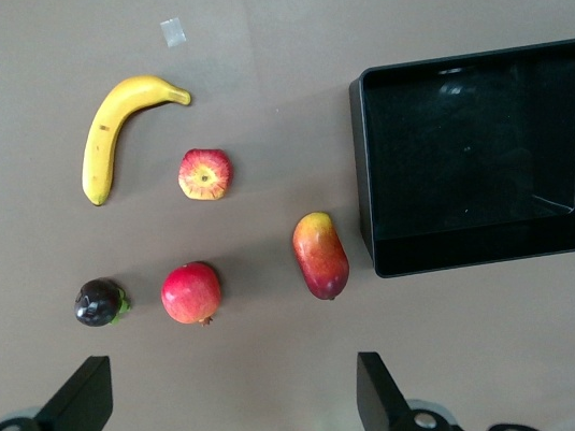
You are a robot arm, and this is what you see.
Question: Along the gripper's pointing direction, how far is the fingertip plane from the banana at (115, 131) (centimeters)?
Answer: 36.4 cm from the fingertips.

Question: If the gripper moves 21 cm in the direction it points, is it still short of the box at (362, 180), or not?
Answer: Yep

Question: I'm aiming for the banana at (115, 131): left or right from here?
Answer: The answer is left.

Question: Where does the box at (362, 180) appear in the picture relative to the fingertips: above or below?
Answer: In the picture, the box at (362, 180) is above the fingertips.

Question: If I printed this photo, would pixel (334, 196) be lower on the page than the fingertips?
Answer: Nope.

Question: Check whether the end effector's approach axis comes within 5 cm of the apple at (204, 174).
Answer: Nope

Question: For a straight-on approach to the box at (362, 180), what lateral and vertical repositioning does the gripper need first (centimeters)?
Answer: Approximately 13.0 cm right and 6.3 cm up.

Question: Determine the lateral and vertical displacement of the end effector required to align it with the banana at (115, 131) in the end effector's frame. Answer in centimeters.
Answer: It's 17.4 cm left and 12.3 cm up.

